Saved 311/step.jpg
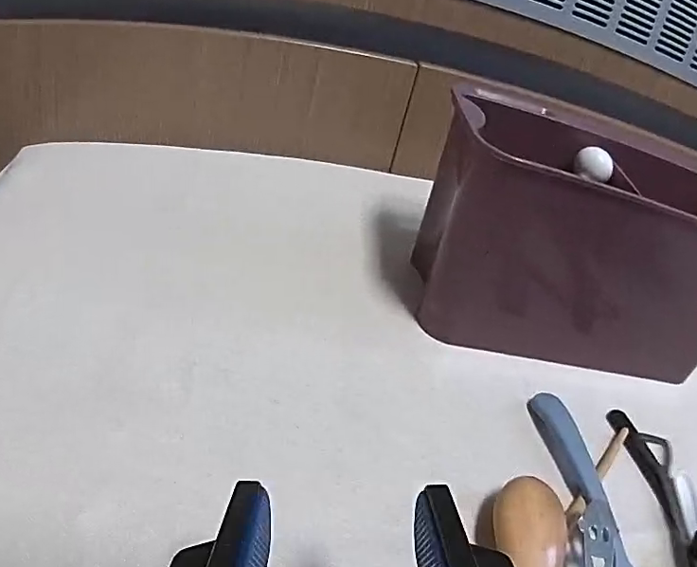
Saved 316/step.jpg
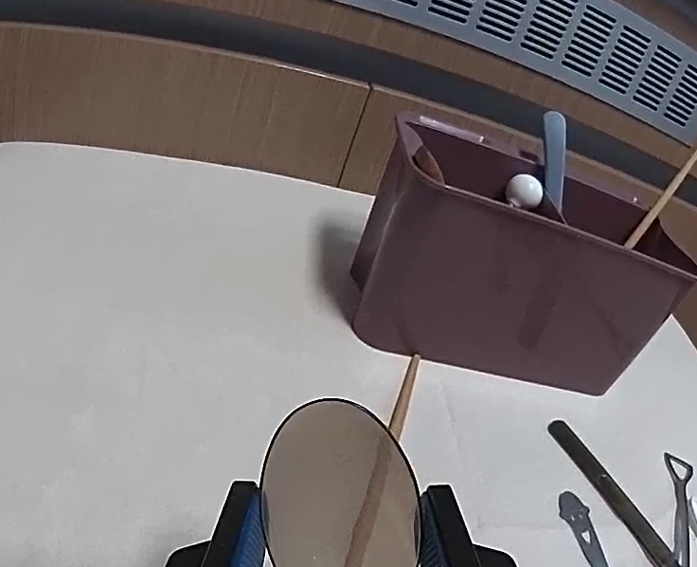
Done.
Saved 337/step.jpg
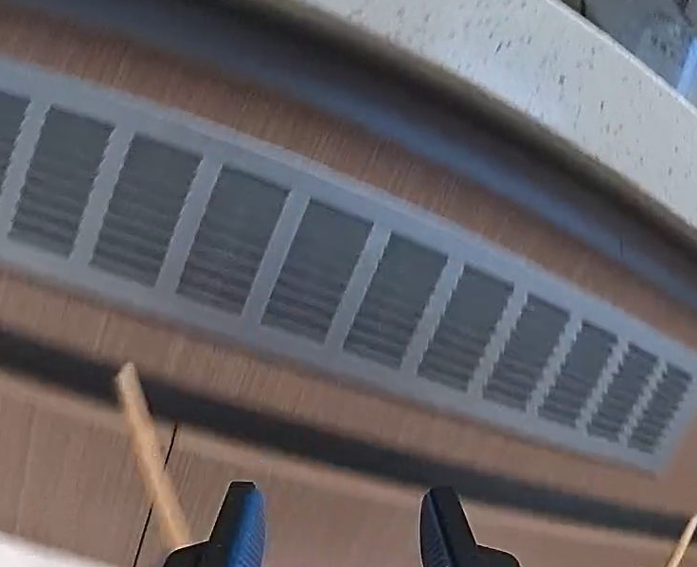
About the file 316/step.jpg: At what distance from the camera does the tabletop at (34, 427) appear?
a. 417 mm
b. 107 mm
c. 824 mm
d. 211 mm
d.
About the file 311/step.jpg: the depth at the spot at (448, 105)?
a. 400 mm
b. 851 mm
a.
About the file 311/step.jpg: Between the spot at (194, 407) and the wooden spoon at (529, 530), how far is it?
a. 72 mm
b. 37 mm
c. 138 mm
c.
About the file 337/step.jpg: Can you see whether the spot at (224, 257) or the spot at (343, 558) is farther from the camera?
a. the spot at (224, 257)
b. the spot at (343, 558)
b.
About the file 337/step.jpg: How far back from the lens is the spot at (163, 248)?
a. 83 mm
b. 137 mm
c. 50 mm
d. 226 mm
d.
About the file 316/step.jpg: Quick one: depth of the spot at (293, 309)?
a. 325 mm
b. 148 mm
a.
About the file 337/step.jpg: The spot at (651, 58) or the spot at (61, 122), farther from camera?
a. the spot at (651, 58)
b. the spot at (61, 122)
a.
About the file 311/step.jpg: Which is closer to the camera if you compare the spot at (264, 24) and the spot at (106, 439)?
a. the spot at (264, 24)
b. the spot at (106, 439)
b.
